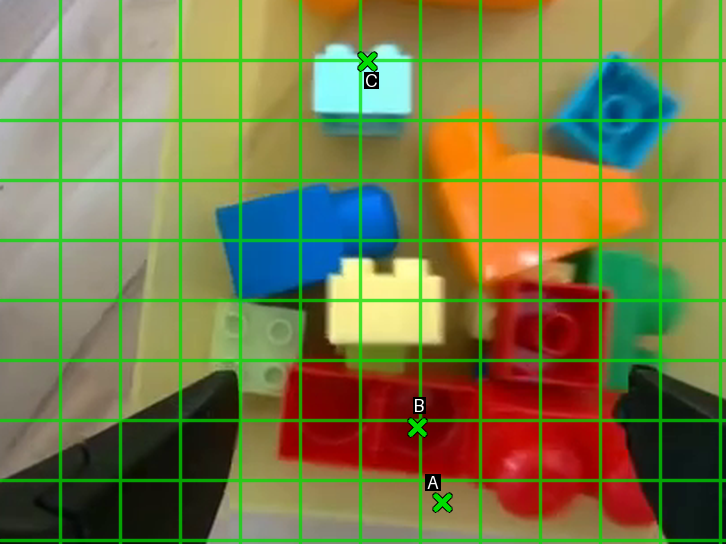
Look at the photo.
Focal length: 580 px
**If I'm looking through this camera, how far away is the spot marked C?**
19.5 cm

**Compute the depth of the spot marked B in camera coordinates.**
19.6 cm

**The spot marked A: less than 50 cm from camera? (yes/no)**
yes

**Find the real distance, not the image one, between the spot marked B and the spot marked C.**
12.5 cm

